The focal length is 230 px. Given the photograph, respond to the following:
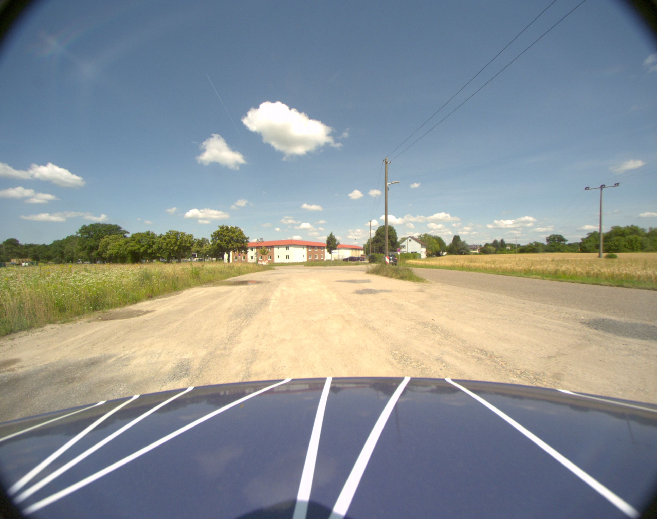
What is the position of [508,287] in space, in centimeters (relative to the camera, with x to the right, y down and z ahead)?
(729, 105, 939)

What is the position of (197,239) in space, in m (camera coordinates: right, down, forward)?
(-34.46, -5.88, 60.24)

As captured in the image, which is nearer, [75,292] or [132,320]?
[132,320]

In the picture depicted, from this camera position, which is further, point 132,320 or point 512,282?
point 512,282

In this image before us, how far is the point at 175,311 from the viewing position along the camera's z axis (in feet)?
24.7

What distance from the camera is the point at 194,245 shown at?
233ft

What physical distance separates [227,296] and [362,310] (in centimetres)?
656

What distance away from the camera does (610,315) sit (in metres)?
5.43

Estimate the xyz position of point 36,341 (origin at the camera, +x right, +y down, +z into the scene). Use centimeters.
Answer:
(-619, 168, 486)

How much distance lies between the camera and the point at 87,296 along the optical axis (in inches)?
304

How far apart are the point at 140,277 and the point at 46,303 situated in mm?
4557

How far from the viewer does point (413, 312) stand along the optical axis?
6.49 metres

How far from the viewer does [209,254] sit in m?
58.7

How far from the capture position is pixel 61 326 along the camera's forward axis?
5.79m

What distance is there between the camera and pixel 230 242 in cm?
5285

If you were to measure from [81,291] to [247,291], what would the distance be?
19.1 ft

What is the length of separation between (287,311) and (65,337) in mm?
4994

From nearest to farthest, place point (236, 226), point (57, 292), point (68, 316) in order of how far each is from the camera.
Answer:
point (68, 316) → point (57, 292) → point (236, 226)

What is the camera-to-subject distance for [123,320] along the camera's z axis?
6.72 metres

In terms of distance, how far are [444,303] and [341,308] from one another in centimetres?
333

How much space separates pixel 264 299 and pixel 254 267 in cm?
2320

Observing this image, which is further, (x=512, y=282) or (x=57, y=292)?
(x=512, y=282)

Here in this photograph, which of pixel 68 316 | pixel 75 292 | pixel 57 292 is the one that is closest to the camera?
pixel 68 316
